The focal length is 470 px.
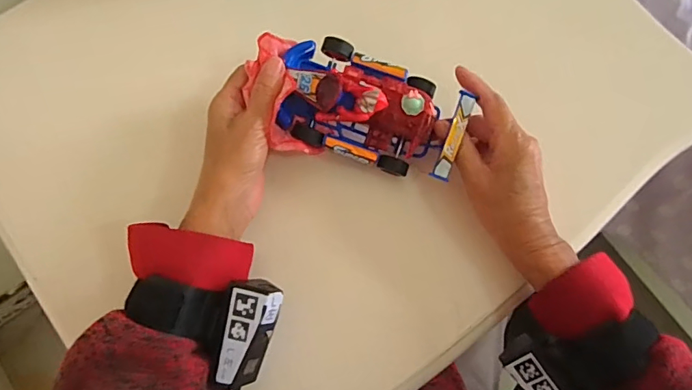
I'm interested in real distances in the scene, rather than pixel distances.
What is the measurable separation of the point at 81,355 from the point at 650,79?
52.7 cm

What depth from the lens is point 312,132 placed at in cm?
36.2

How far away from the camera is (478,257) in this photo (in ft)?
1.22

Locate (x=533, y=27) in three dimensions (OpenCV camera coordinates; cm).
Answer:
(20.9, -18.7, 52.2)

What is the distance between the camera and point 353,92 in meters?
0.35

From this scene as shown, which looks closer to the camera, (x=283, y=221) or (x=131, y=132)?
(x=283, y=221)

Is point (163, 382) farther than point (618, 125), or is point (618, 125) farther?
point (618, 125)

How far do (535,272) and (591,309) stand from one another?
41 mm

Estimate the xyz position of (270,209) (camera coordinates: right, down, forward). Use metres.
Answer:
(-0.060, 0.011, 0.369)

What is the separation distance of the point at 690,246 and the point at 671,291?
0.12m

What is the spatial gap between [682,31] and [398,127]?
423mm

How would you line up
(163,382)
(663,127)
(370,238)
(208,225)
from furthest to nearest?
(663,127), (370,238), (208,225), (163,382)

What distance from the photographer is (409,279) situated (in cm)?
36.2

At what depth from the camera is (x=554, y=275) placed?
320 millimetres

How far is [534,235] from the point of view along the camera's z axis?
326mm

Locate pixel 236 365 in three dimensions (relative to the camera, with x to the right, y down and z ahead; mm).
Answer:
(-70, 109, 299)

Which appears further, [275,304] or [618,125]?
[618,125]

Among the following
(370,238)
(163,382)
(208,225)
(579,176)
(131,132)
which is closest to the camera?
(163,382)

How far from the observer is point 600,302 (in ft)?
1.01

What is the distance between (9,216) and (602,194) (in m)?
0.57

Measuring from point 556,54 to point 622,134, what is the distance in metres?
0.11

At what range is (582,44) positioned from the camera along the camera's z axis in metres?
0.49

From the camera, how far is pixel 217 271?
1.036ft
